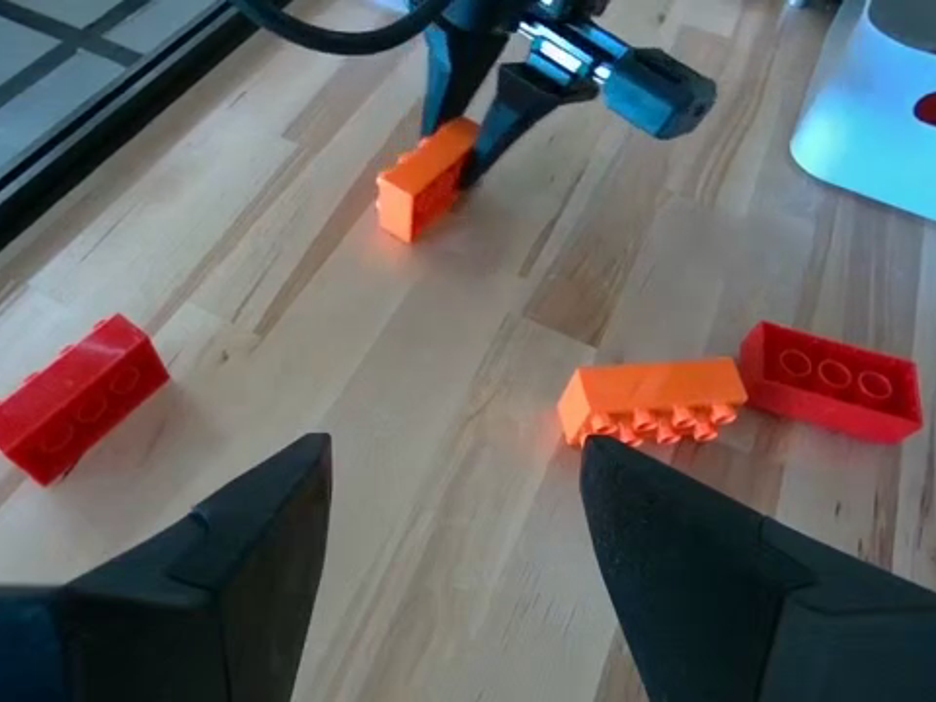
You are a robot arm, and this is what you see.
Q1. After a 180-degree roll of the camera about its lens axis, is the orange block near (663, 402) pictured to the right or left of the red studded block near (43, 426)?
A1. left

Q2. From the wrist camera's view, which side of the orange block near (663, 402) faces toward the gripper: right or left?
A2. left

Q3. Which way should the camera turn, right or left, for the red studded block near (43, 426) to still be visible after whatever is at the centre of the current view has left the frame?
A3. left

